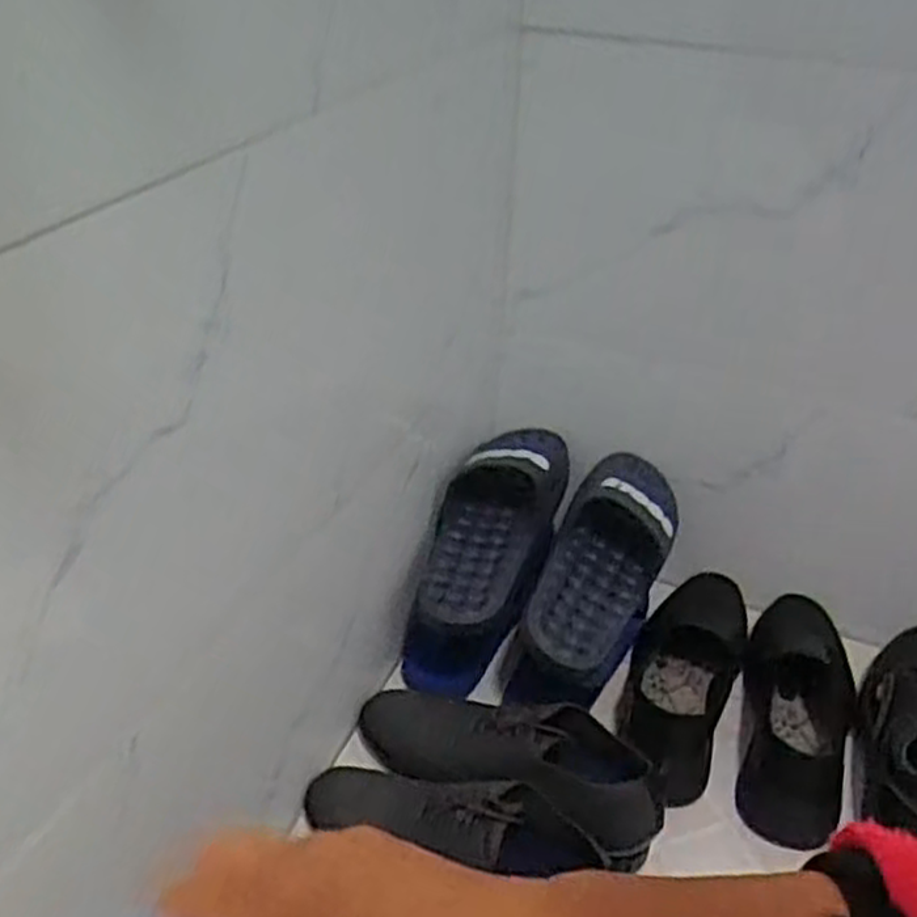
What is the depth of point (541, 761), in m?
0.797
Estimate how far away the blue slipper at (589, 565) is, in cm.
91.5
